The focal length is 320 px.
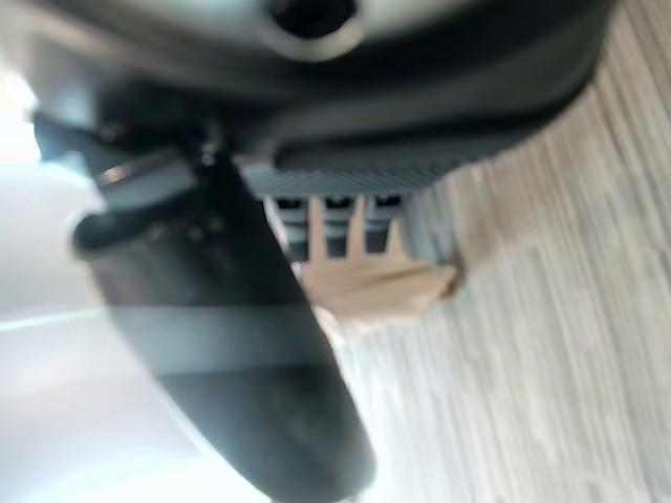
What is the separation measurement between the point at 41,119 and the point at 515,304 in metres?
0.879

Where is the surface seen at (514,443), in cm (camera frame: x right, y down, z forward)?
(47.2, 46.9, 81.4)

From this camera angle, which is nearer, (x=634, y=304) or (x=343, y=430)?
(x=343, y=430)

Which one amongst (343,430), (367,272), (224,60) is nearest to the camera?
(224,60)

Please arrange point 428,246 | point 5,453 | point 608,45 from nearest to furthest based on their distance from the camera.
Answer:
point 608,45 → point 428,246 → point 5,453

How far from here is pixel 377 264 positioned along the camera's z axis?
0.870 meters

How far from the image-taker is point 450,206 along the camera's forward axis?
0.934 m

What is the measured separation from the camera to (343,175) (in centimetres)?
6.1

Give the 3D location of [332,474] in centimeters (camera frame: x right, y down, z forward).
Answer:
(0.0, 4.5, 6.7)

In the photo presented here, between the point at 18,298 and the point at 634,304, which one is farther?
the point at 18,298

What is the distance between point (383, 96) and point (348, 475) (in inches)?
3.00

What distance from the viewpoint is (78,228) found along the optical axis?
0.208ft

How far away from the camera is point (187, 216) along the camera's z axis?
0.053 metres

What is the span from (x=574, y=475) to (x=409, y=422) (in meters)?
0.666

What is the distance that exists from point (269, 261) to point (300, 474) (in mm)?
44

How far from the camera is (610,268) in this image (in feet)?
1.886

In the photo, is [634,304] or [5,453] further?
[5,453]

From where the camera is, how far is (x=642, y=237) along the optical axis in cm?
52.6

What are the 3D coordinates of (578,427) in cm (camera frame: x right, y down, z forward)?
(51.9, 34.6, 65.8)

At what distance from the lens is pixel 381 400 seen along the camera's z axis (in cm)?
148.6

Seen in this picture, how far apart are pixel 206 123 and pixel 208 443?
6.0cm

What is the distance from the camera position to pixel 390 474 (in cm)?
148.9

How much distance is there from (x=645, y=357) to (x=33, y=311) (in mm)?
2094
